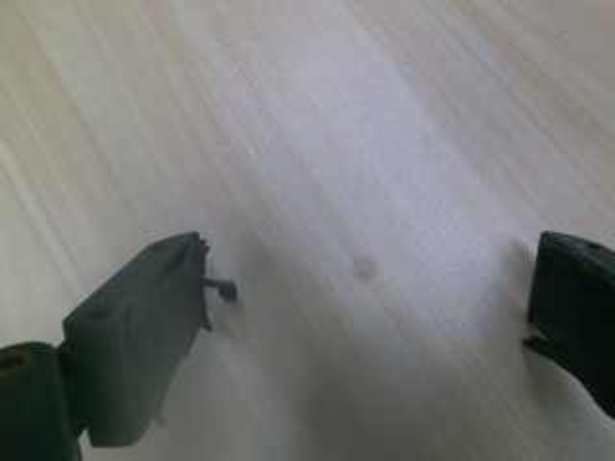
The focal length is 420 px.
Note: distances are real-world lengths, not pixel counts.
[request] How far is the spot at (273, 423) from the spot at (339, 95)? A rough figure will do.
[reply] Somewhere around 9 centimetres.
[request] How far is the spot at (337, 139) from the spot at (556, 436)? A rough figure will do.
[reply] Somewhere around 9 centimetres.
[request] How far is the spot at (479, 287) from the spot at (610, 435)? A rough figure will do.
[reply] Somewhere around 4 centimetres.
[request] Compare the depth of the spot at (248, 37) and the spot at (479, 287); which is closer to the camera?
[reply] It's the spot at (479, 287).
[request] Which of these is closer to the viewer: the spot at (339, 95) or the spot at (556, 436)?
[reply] It looks like the spot at (556, 436) is nearer.
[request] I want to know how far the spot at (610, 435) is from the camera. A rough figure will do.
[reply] The spot at (610, 435) sits about 9 centimetres away.
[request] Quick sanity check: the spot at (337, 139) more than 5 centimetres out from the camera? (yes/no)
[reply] Yes
